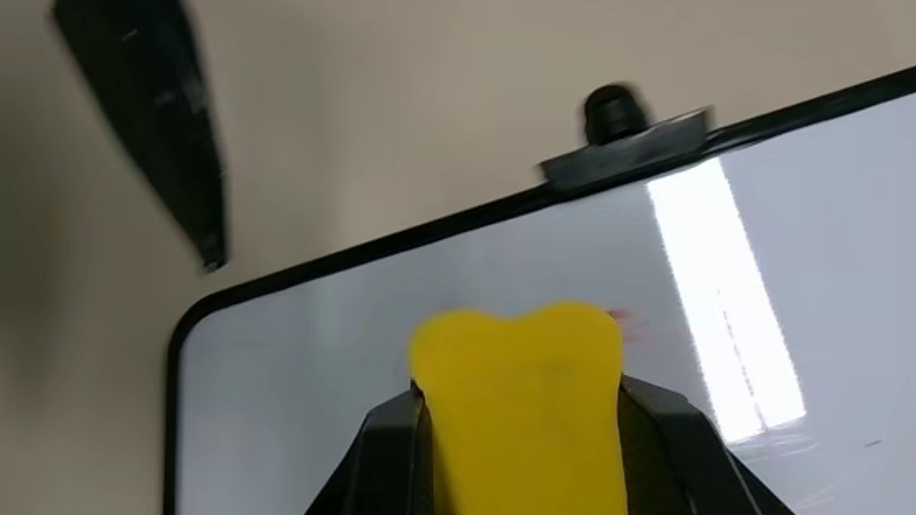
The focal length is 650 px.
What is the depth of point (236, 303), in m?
0.149
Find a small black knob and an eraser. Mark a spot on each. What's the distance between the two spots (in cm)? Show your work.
Small black knob: pixel (612, 112), depth ~ 12.7 cm
Eraser: pixel (534, 501), depth ~ 9.0 cm
Difference across the image ~ 7.1 cm
Depth difference = 12.7 - 9.0 = 3.7 cm
Distance = sqrt(difference across the image**2 + depth difference**2) = sqrt(7.1**2 + 3.7**2) = 8.0 cm
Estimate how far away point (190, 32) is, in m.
0.110
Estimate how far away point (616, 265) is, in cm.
12.1
